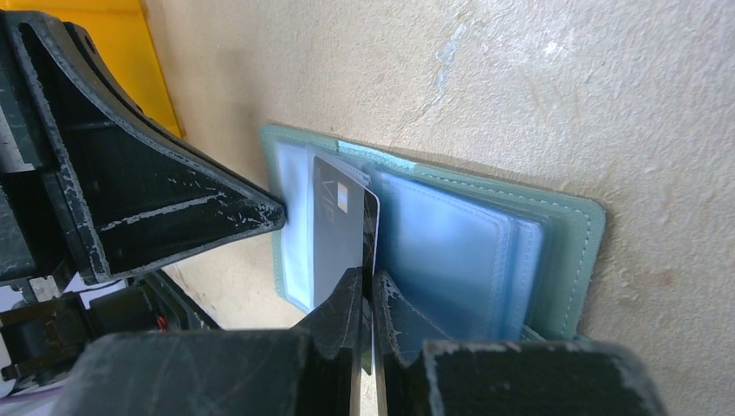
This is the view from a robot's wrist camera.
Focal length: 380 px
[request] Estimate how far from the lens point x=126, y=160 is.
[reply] About 15cm from the camera.
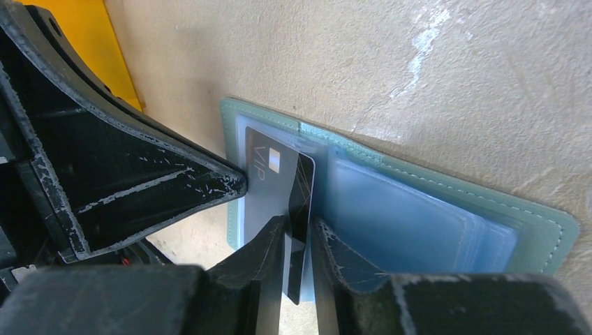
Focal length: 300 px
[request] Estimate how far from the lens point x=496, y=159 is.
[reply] About 9cm from the camera.
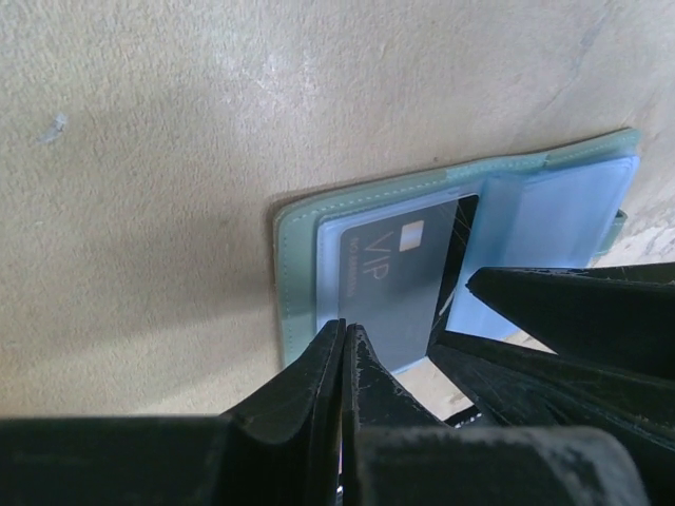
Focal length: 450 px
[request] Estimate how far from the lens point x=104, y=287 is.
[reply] About 12cm from the camera.
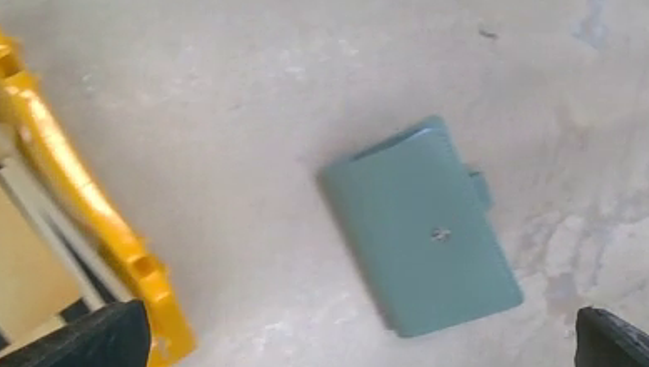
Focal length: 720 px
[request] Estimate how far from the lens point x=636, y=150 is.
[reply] About 47cm from the camera.
